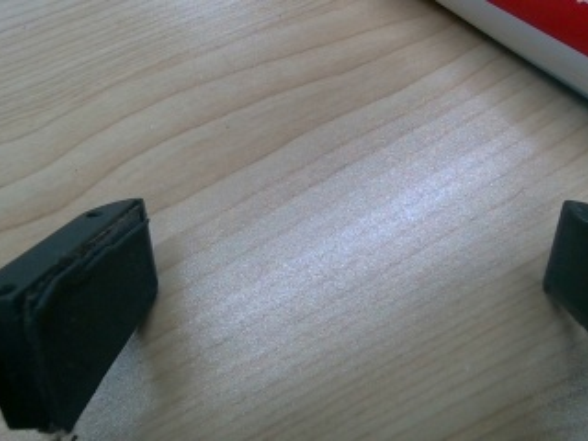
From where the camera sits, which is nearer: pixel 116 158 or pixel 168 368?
pixel 168 368

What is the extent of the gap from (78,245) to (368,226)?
0.07 meters

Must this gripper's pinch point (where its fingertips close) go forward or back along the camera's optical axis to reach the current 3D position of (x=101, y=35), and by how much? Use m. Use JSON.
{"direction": "forward", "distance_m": 0.022}

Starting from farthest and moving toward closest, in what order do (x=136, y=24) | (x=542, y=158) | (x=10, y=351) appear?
1. (x=136, y=24)
2. (x=542, y=158)
3. (x=10, y=351)

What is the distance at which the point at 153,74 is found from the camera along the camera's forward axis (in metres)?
0.12

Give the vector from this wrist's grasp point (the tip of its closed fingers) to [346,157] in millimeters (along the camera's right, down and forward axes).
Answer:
(-4, -20, 1)

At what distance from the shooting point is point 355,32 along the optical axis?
0.421 ft

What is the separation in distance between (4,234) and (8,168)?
0.065ft

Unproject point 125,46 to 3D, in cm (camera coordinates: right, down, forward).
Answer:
(-5.3, -5.5, 13.0)

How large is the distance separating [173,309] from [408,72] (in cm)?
9.6

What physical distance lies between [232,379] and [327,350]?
2.3 cm

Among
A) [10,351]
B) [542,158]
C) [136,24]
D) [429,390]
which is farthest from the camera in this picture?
[136,24]

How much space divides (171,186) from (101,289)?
4.5 centimetres

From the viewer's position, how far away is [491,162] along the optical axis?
108 millimetres

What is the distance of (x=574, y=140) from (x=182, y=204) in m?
0.11

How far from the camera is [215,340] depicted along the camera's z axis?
94mm

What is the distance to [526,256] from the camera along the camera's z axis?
9.8 cm

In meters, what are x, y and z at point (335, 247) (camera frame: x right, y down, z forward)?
(0.011, 0.007, 0.101)

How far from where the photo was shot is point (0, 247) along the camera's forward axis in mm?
106

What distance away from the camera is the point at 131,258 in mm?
79

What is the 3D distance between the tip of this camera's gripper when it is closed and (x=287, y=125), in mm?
36

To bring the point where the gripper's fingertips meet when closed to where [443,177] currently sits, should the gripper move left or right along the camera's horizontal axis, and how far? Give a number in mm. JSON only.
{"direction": "right", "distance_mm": 23}

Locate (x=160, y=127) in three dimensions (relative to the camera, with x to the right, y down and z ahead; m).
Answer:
(-0.038, -0.027, 0.117)

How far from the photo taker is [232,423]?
8.8 cm

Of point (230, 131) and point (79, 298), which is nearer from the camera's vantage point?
point (79, 298)

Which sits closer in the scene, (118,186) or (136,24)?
(118,186)

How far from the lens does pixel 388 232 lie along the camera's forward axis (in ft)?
0.34
